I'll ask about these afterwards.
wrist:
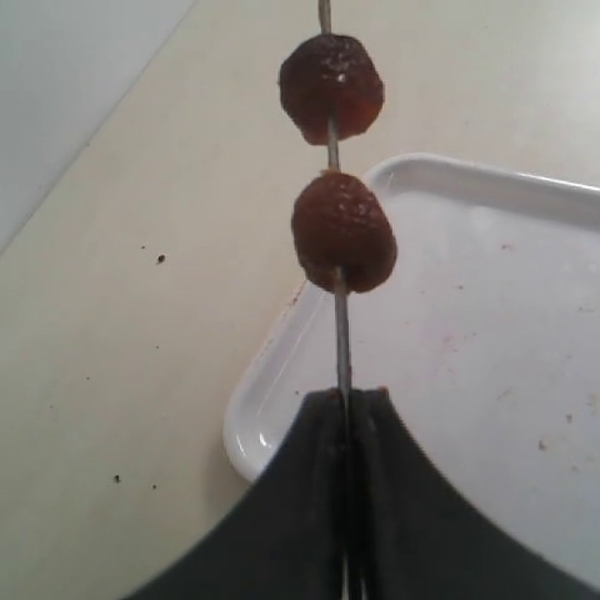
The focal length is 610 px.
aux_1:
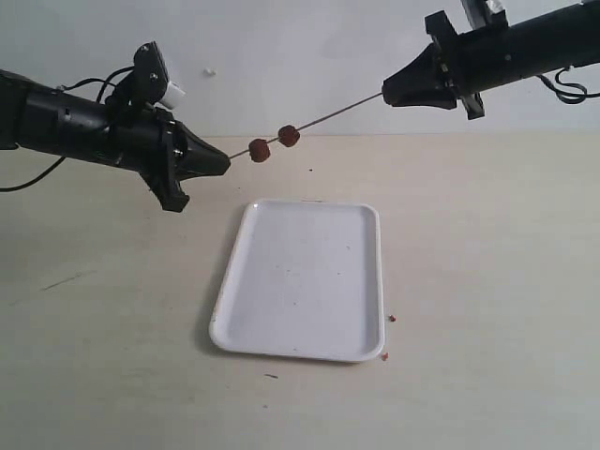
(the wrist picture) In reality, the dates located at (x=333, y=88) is 0.022 m wide.
